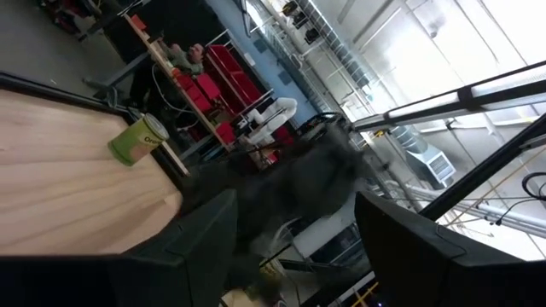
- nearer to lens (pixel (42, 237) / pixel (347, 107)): Pixel (42, 237)
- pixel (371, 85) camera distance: 3.98 m
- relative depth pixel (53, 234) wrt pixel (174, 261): 0.26 m
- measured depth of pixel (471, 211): 3.26 m
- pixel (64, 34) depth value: 3.33 m
